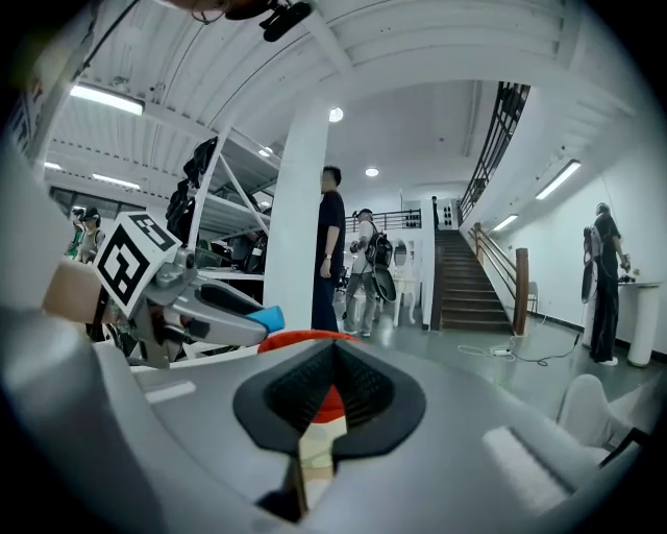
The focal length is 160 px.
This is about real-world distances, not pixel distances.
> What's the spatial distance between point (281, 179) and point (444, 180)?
705.2 cm
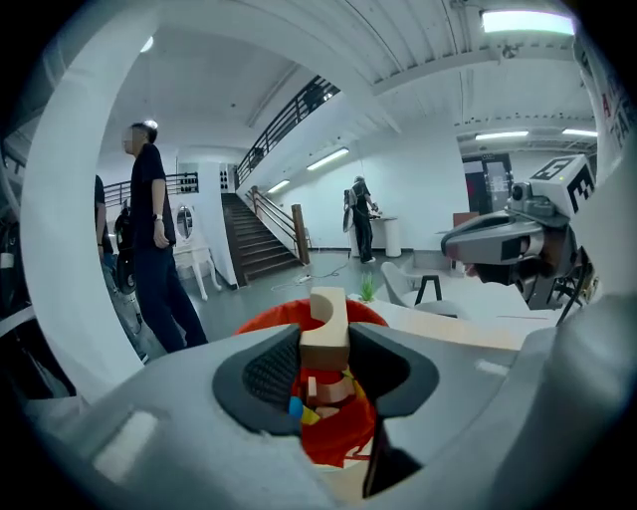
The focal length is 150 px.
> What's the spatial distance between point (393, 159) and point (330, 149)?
147.7 cm
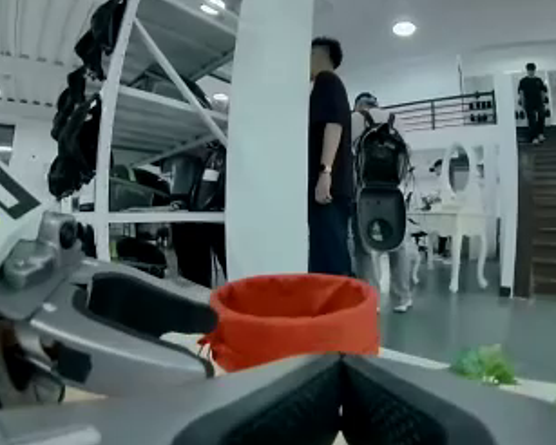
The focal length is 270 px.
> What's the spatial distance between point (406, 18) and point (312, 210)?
609.2 cm
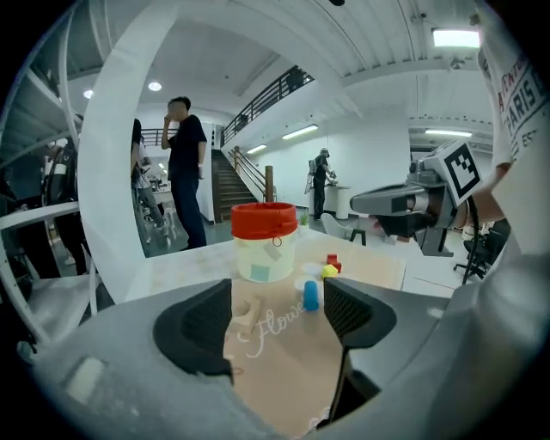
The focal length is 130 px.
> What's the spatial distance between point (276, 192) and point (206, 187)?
288.7 cm
